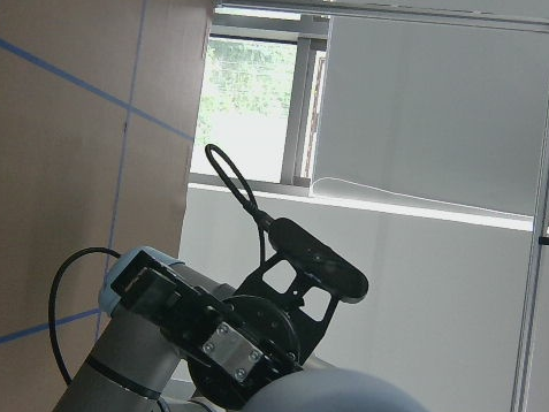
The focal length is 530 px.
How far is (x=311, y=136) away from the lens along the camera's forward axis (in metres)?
2.74

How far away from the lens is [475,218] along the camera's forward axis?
2.36 m

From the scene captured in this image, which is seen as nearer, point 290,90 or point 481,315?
point 481,315

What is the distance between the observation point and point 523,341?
4.034 feet

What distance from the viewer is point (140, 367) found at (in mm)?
471

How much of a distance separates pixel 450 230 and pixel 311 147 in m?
0.82

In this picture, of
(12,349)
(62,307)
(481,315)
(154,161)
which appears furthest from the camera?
(481,315)

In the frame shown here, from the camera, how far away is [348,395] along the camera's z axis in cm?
17.2

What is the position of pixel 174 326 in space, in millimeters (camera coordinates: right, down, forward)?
(-59, 71, 320)

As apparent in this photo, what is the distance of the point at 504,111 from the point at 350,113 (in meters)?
0.69

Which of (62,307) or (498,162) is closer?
(62,307)

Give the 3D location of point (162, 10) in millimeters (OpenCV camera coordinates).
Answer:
(-235, -413, 1142)

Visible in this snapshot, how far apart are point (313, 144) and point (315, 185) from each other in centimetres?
30.3

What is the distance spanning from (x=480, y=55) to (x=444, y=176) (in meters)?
0.57

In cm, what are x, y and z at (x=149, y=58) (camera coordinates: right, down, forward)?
(-25.7, -30.4, 111.3)

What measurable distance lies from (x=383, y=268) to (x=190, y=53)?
57.62 inches

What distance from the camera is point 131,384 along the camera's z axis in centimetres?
46.6

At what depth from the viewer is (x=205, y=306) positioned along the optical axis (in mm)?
323

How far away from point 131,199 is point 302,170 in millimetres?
1693

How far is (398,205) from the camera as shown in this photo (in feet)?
7.98

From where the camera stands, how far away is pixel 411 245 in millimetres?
2402

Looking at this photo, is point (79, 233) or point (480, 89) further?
point (480, 89)

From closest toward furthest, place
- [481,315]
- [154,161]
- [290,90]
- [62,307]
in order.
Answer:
[62,307]
[154,161]
[481,315]
[290,90]
